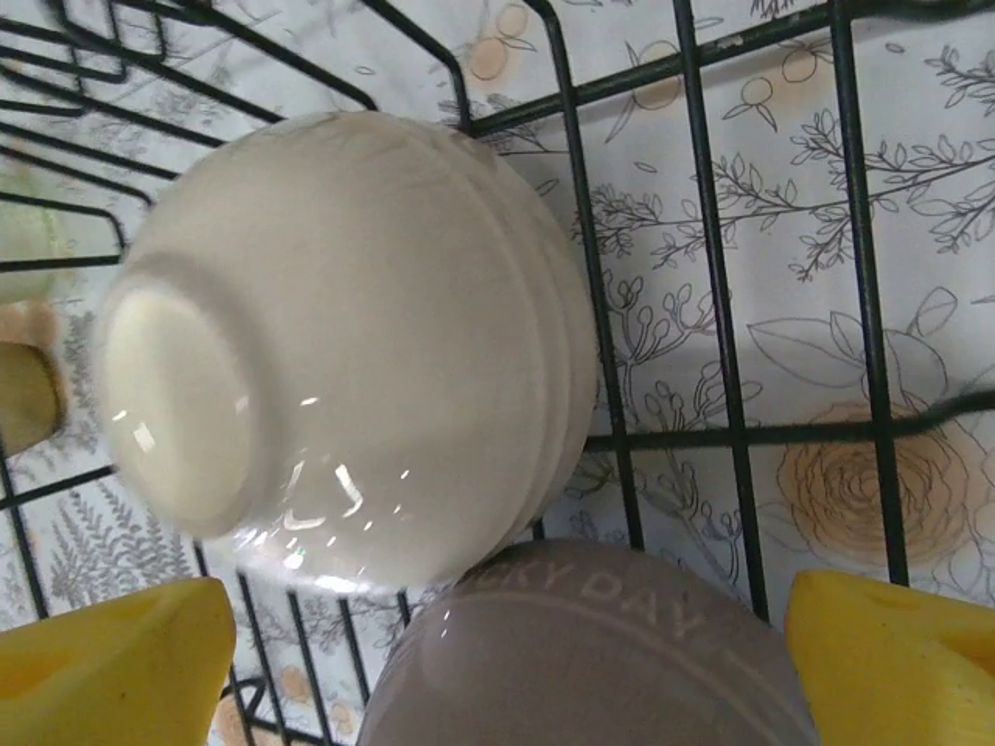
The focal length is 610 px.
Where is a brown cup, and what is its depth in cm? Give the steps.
Location: (28, 379)
Opposite edges: (31, 347), (31, 445)
Span in the image = 445 - 347 = 98 px
Physical span ~ 5.0 cm
Distance from the camera = focal length * physical span / span in the image = 610 * 5.0 / 98 = 31.1 cm
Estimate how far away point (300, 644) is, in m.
0.25
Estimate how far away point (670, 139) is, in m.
0.14
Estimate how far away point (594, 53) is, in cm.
14.8
